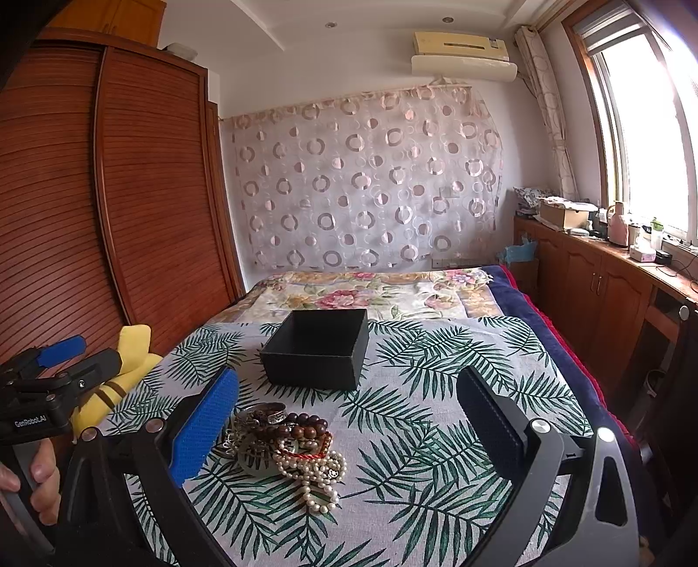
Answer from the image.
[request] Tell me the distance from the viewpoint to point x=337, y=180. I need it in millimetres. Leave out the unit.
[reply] 2047
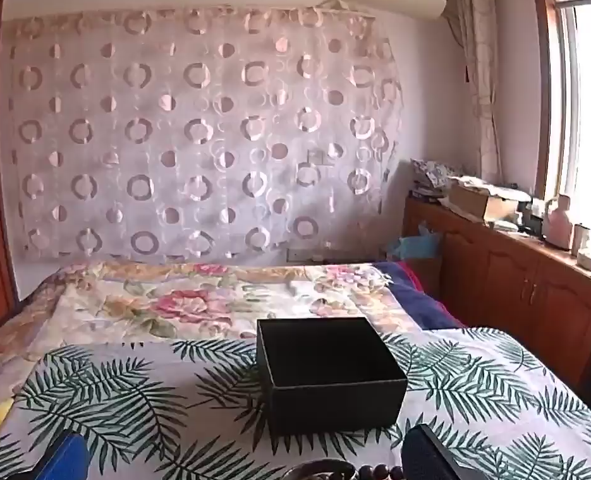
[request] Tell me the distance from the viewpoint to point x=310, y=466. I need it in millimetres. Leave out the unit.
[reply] 273
